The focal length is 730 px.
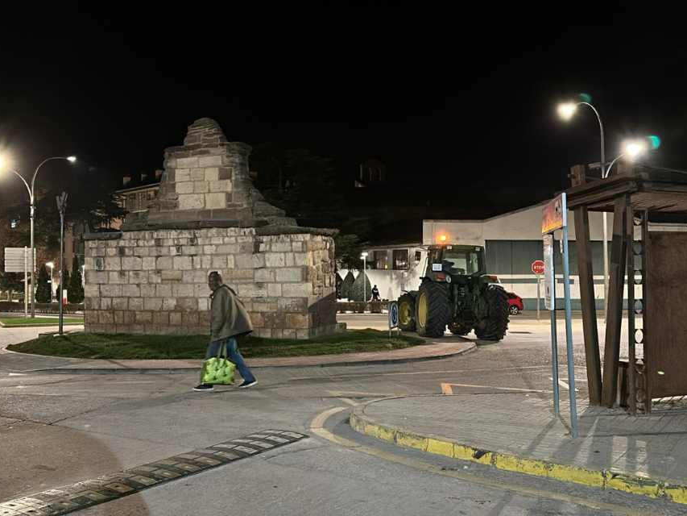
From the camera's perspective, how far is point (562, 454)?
250 inches

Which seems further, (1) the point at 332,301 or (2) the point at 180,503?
(1) the point at 332,301

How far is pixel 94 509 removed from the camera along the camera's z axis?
5.22 meters

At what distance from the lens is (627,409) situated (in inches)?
326

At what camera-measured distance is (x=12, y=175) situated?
2920 inches

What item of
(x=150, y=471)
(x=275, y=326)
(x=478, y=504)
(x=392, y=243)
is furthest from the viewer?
(x=392, y=243)

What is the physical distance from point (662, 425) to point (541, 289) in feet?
131

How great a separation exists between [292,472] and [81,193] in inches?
2308

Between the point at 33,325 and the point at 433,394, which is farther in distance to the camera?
the point at 33,325

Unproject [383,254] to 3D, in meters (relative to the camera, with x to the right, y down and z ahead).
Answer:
(2.64, -0.24, 47.94)

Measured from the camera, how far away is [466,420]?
7.89 meters

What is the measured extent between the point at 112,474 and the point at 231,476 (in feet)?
3.41

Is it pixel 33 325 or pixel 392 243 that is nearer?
pixel 33 325

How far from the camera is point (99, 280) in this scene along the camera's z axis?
1972 cm

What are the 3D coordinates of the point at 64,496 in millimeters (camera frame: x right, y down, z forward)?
(-2148, 1829, 5553)

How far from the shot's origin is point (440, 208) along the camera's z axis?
55279mm

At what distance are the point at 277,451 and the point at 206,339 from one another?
36.4ft

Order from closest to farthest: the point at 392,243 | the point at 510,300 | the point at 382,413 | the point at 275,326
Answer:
the point at 382,413 → the point at 275,326 → the point at 510,300 → the point at 392,243

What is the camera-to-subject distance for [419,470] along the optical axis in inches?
248

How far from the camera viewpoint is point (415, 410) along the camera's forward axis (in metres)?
8.54

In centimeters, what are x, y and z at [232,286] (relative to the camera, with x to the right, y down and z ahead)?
(-284, 73, 1857)

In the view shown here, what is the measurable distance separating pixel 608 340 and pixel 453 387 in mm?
3604

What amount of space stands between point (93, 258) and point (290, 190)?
96.5ft
